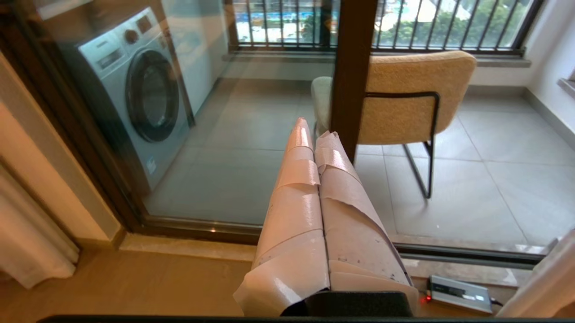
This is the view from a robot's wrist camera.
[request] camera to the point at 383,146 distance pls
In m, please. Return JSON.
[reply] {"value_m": 1.86}
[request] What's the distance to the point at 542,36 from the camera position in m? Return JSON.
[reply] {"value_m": 1.98}
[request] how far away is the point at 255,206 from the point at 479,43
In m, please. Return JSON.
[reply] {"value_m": 2.15}
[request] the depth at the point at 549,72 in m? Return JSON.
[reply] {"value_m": 2.01}
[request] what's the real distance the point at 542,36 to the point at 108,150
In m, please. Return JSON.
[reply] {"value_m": 2.73}
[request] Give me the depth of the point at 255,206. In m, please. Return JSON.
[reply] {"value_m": 1.19}
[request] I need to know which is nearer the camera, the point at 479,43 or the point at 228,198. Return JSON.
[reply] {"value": "point at 228,198"}
